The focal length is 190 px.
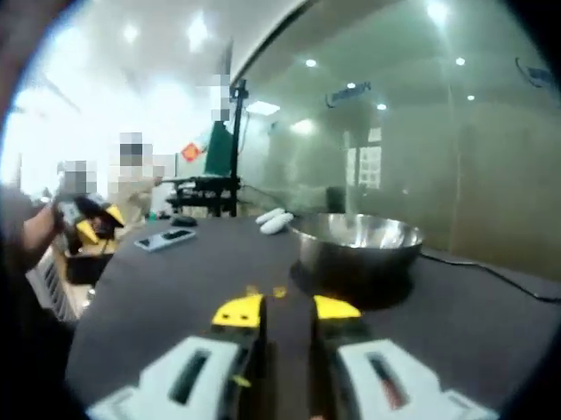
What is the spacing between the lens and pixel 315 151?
0.828m

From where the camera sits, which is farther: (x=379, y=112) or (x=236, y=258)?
(x=379, y=112)

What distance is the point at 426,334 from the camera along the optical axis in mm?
120

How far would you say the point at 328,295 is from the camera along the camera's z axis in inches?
9.06

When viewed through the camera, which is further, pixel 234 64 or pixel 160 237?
pixel 234 64

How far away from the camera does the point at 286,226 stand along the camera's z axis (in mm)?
573

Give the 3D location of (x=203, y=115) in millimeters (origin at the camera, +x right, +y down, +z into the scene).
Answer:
(-1262, -1517, 2567)

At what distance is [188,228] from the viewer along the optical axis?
0.545 metres

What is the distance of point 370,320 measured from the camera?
168 millimetres

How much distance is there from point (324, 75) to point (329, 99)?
151mm

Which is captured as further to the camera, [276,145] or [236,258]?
[276,145]

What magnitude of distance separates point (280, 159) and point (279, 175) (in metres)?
0.098

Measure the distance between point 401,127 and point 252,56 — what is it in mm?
1976

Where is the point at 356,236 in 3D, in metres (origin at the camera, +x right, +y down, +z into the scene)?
(0.135, 0.048, 0.314)

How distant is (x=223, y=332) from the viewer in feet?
0.203

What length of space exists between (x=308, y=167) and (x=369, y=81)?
49.6 cm

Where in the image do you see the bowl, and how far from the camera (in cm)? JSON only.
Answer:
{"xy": [356, 248], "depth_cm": 16.6}

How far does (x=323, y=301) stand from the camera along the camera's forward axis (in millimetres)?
102
